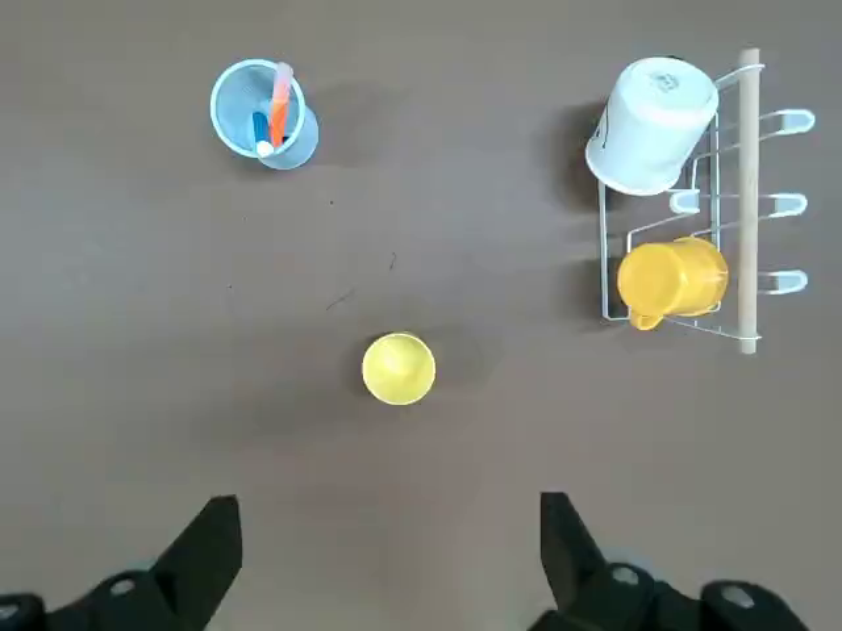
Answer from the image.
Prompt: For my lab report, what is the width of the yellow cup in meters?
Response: 0.084 m

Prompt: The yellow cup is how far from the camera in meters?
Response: 0.595 m

